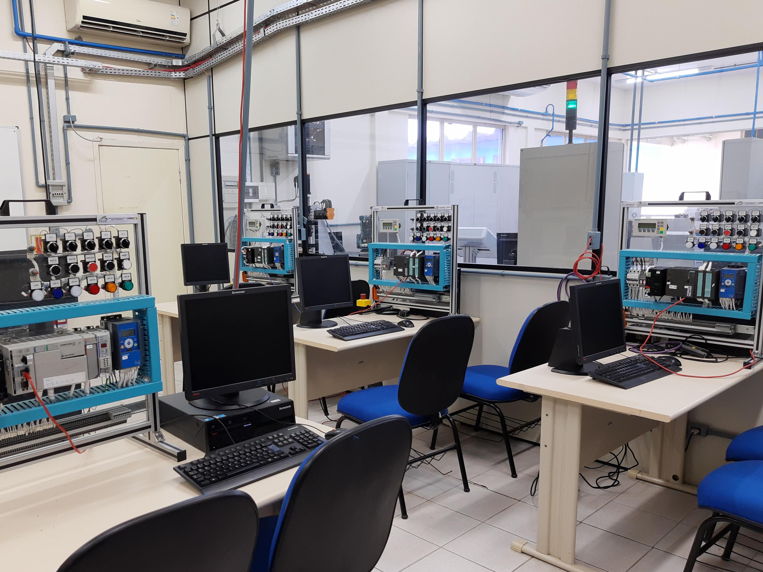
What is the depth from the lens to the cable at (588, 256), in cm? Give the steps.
Opposite edges: (591, 231), (585, 280)
Actual size across the view ~ 26.8 cm
Size in the image = sqrt((591 - 585)**2 + (280 - 231)**2) = 49 px
Focal length ~ 650 px
Depth = focal length * actual size / size in the image = 650 * 26.8 / 49 = 355.5 cm
